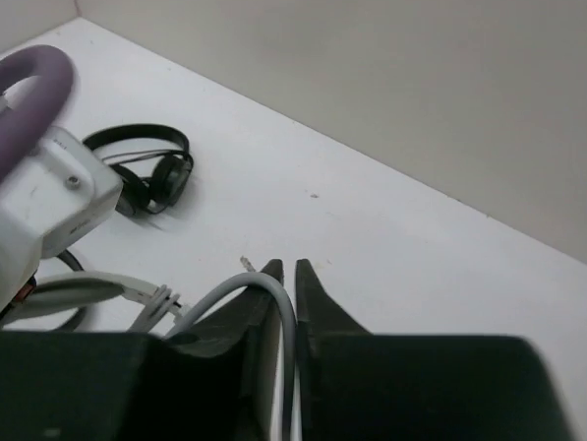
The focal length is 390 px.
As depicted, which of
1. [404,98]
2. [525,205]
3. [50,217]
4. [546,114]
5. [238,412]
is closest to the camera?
[238,412]

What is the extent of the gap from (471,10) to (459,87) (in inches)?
4.07

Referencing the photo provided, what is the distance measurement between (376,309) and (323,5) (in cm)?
43.2

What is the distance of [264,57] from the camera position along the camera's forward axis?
0.646 meters

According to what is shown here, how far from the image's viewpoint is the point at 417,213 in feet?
2.116

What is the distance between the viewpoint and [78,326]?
41.9 cm

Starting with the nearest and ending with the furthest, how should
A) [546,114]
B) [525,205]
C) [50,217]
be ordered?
[50,217]
[546,114]
[525,205]

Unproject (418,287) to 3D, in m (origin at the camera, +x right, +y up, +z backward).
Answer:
(0.182, -0.098, -0.558)

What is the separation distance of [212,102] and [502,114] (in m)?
0.474

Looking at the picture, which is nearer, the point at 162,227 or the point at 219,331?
the point at 219,331

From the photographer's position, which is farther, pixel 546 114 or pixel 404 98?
pixel 404 98

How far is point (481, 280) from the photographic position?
1.943 ft

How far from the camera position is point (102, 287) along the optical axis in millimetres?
260

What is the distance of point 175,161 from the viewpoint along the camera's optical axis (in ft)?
1.688

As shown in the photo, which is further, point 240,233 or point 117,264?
point 240,233

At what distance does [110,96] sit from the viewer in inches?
25.49

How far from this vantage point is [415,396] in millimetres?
30

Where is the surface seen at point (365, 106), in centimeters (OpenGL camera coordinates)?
(11.8, 18.7, -63.1)

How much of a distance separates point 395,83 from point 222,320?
568 mm

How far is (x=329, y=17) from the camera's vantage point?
0.550 m

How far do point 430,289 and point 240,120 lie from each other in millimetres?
422

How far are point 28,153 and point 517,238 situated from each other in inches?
28.23

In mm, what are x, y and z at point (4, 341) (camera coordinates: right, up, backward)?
(-25, -11, -34)
